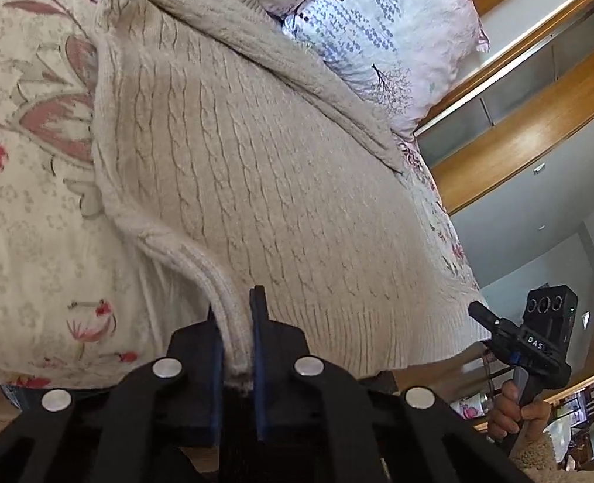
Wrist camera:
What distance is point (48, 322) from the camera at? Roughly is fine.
98 millimetres
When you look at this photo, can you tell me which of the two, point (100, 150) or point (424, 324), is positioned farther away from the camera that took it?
point (424, 324)
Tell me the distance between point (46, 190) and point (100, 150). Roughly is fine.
29 millimetres
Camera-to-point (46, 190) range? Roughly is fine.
116 millimetres
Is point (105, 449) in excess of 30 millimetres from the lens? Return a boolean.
true
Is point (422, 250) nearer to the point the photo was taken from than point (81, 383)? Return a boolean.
false
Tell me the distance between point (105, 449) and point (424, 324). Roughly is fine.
342 millimetres
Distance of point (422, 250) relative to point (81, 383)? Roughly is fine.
408 millimetres
